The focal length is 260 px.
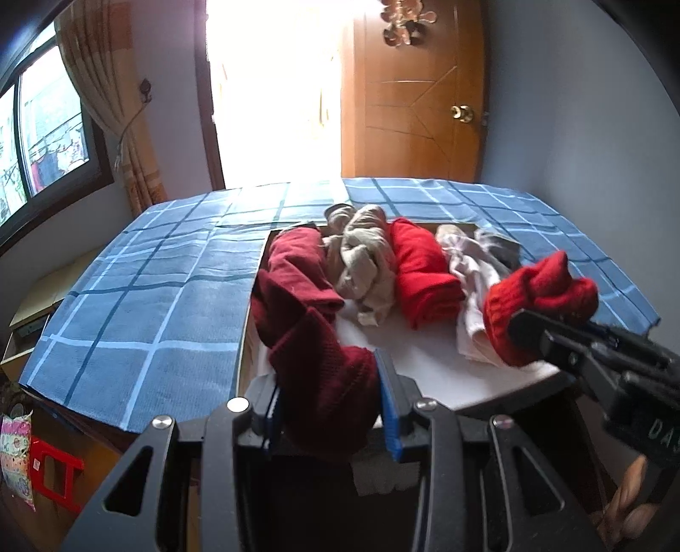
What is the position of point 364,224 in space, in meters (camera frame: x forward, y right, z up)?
(0.276, 0.035, 0.072)

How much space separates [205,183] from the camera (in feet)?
3.813

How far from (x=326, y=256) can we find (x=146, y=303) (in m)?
0.236

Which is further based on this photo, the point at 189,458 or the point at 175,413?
the point at 175,413

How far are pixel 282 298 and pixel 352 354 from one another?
3.5 centimetres

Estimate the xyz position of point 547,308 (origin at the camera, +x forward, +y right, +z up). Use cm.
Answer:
(11.4, 12.5, -1.1)

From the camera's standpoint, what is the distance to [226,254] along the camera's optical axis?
0.343 metres

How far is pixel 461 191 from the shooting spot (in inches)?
23.49

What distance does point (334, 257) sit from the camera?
10.51 inches

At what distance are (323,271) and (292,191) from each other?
1.197 feet

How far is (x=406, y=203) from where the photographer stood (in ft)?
1.591

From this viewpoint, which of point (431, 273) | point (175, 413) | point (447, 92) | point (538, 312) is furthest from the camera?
point (447, 92)

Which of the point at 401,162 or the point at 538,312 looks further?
the point at 401,162

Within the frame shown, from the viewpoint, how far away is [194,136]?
3.225 feet

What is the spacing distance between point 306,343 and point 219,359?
0.514 ft

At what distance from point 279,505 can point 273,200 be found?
51.7 cm

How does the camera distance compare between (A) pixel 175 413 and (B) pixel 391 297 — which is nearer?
(A) pixel 175 413

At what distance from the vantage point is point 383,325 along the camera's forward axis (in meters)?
0.243

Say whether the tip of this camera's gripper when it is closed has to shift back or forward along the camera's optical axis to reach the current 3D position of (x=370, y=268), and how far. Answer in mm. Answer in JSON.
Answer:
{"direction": "forward", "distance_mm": 109}

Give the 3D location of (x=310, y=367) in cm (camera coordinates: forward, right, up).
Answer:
(9.4, -0.8, -2.9)

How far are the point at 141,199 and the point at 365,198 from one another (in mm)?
1109

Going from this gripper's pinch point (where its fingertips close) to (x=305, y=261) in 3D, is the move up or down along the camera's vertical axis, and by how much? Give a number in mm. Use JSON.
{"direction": "up", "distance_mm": 61}

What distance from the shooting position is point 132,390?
0.587 ft

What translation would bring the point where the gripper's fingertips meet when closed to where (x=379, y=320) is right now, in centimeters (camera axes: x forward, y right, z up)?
(11.4, 4.5, 0.6)

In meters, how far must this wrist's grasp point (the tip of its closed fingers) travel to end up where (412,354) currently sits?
0.112

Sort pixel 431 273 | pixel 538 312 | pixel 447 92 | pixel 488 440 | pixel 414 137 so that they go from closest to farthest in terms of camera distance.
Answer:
pixel 488 440, pixel 538 312, pixel 431 273, pixel 447 92, pixel 414 137

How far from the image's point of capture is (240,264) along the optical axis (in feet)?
1.064
